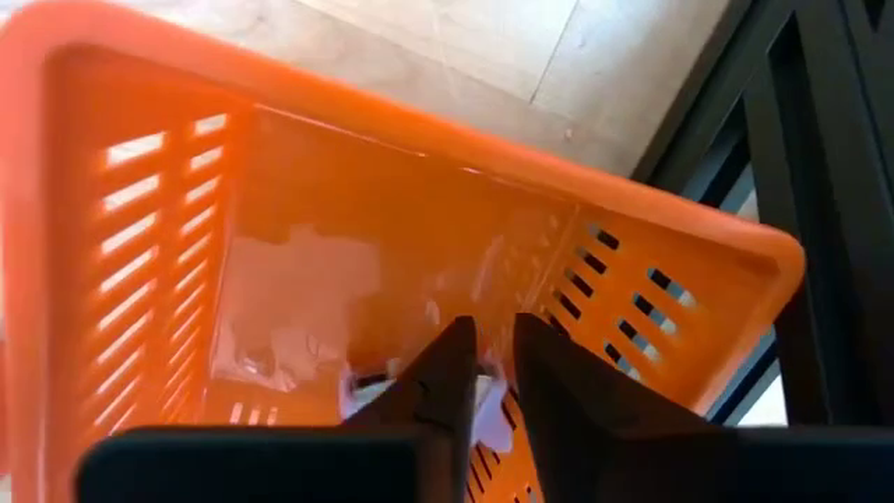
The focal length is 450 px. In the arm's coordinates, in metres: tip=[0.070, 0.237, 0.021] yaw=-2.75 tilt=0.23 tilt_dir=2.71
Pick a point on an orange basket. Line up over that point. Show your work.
Orange basket: pixel (418, 182)
Going straight down, the gripper lands at: (469, 266)
Gap right in the picture ~ -0.014 m
Gap up in the picture ~ 0.026 m
Picture right, in the arm's axes = (cos(yaw), sin(yaw)) = (cos(-2.75), sin(-2.75)) = (-0.924, -0.382)
Picture up, in the arm's axes = (-sin(yaw), cos(yaw)) = (0.382, -0.924)
Move = gap right * picture right + gap up * picture up = -0.014 * (-0.924, -0.382) + 0.026 * (0.382, -0.924) = (0.023, -0.019) m
New position = tip + move = (0.070, 0.237) + (0.023, -0.019) = (0.093, 0.218) m
Distance to move = sqrt(0.023**2 + (-0.019)**2) = 0.030 m
Lined up before the move (within 0.02 m)? 0.030 >= 0.02, so no
